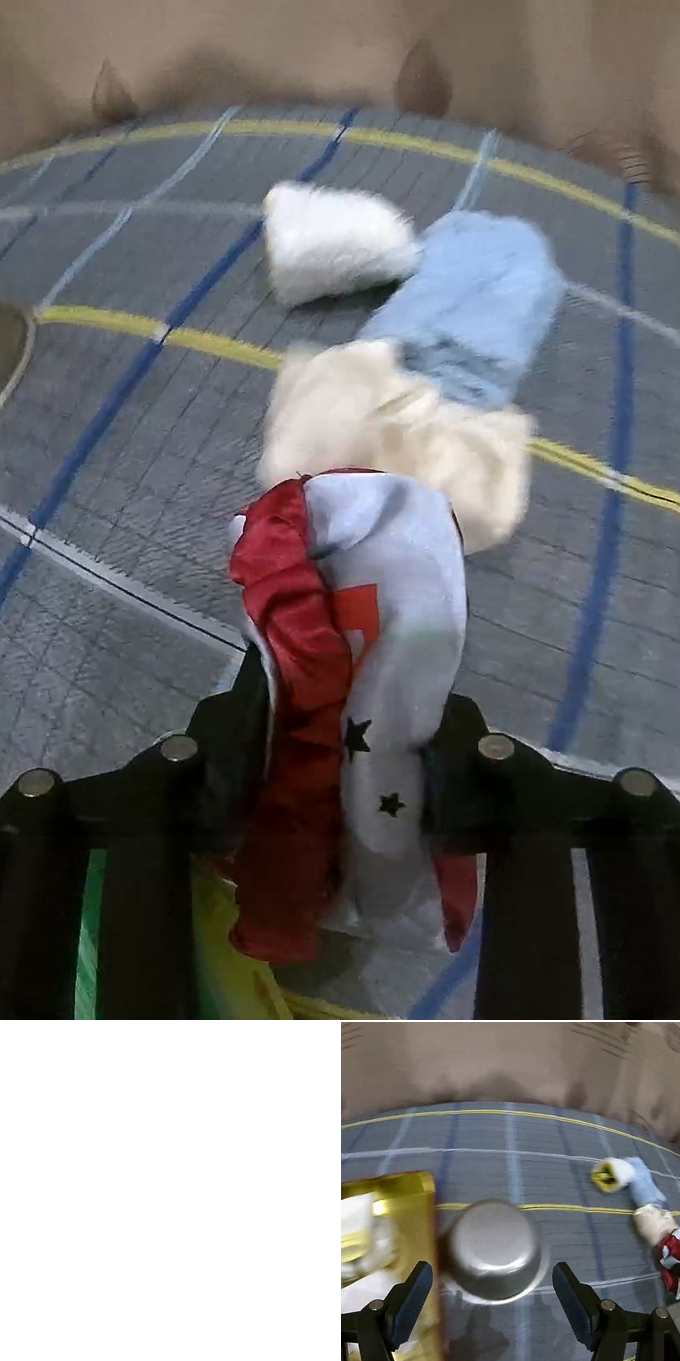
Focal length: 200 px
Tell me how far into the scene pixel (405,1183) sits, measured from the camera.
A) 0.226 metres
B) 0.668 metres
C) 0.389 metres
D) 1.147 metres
A
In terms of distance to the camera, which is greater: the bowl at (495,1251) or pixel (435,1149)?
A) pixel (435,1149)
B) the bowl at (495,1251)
A
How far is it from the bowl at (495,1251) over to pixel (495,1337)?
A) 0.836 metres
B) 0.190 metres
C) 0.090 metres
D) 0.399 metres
C
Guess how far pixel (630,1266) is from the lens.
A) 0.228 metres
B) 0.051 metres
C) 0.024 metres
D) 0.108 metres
A
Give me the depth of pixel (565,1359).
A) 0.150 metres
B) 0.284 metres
A
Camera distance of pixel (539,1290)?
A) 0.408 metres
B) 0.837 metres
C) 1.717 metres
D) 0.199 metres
D
